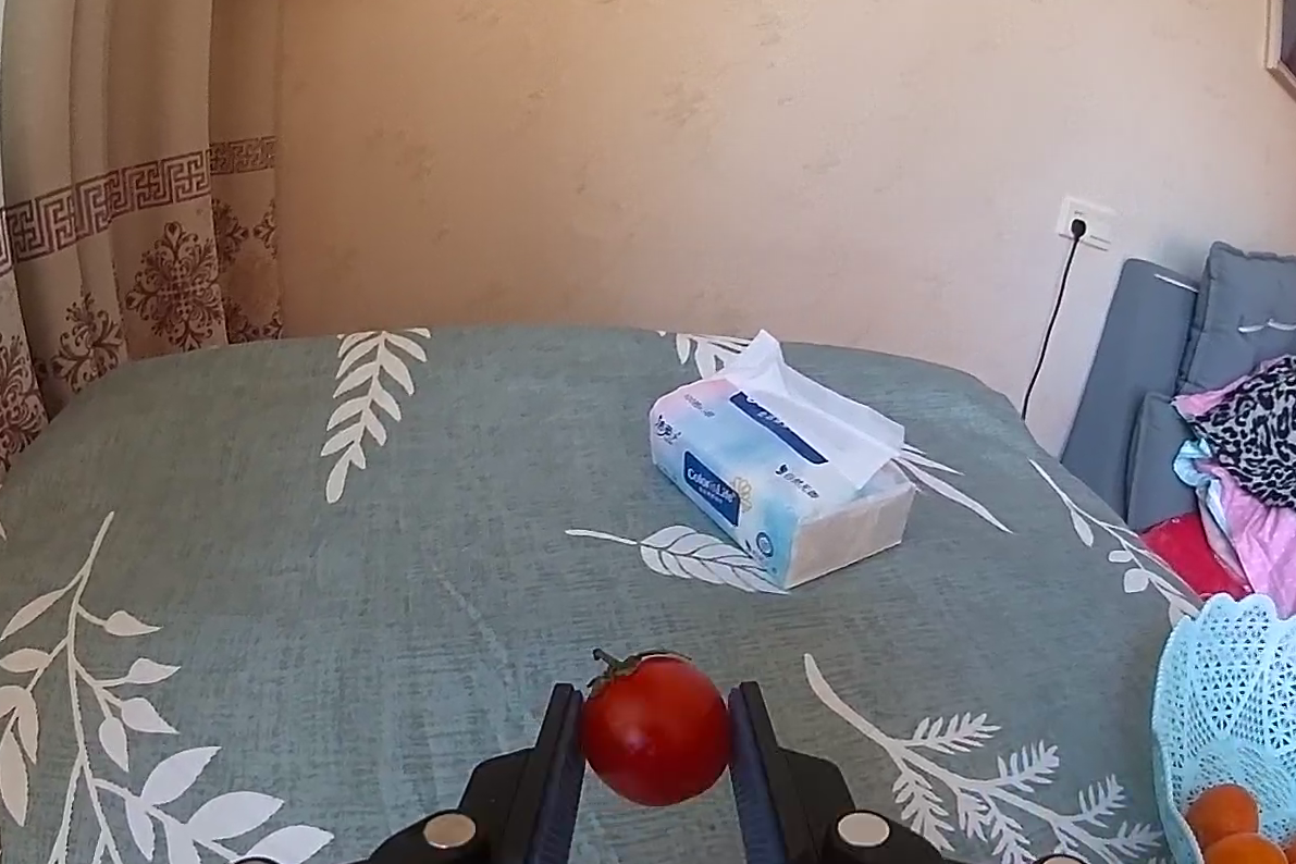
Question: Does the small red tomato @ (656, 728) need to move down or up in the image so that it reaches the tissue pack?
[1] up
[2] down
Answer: 1

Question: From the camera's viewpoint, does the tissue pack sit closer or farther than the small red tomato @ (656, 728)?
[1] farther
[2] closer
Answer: 1

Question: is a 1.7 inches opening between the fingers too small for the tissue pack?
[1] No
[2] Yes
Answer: 2

